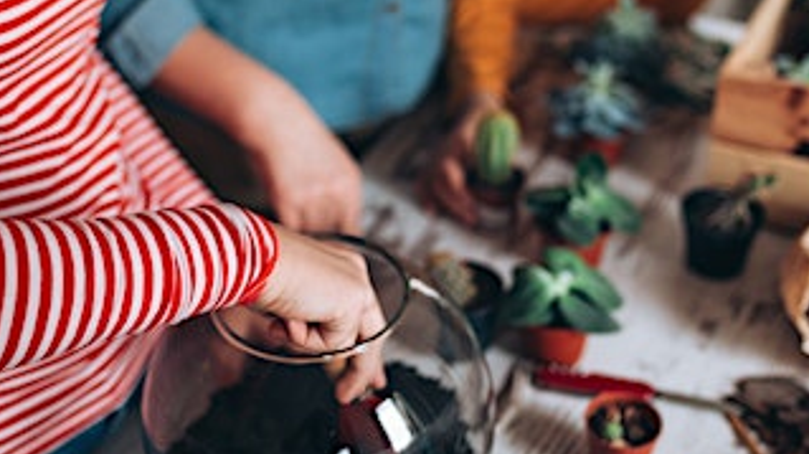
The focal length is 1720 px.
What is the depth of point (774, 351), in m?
1.241
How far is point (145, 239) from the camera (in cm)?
97.0
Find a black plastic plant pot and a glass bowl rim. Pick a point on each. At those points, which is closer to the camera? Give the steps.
Black plastic plant pot: pixel (713, 239), depth ≈ 128.2 cm
Glass bowl rim: pixel (341, 351), depth ≈ 103.4 cm
Comparison: 103.4 < 128.2
Answer: glass bowl rim
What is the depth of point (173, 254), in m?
0.969
